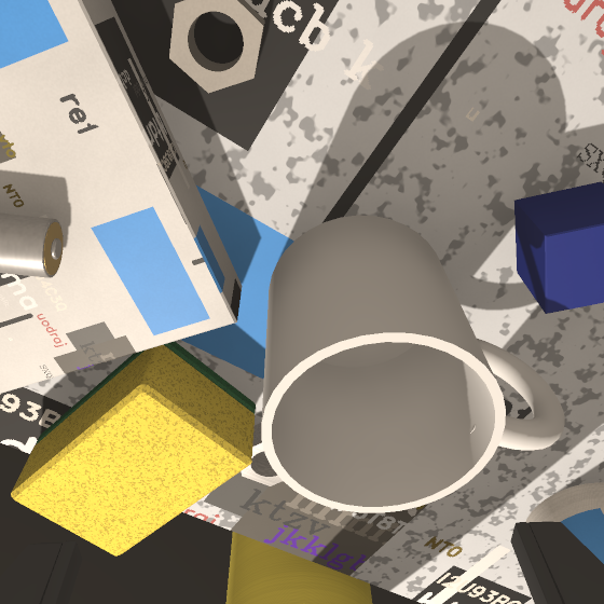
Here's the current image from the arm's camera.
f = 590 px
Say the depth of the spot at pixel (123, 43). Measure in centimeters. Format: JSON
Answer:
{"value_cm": 17.7}
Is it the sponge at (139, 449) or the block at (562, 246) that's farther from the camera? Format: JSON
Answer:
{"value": "sponge"}
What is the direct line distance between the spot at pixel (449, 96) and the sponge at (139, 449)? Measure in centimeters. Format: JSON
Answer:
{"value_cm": 17.1}
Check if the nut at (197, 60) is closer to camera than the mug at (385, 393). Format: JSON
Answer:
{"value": true}
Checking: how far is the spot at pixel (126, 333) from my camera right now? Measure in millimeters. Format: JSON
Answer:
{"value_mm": 209}
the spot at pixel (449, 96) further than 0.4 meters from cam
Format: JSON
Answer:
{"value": false}
